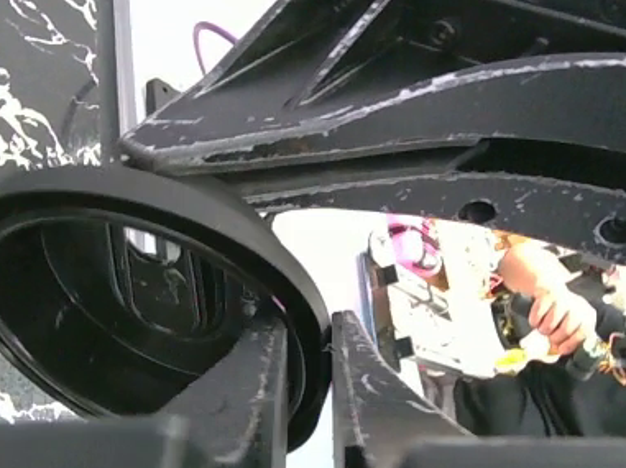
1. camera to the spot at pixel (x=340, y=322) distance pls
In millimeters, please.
It's 125 millimeters away.
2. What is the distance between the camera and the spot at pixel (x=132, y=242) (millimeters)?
That's 150 millimeters.
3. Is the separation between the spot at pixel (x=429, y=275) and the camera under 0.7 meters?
No
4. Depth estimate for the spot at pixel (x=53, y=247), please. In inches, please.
6 inches or so.
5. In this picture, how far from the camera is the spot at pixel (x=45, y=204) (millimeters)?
123 millimeters or so.
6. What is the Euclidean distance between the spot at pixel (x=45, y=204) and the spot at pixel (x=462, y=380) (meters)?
I get 1.23 meters.
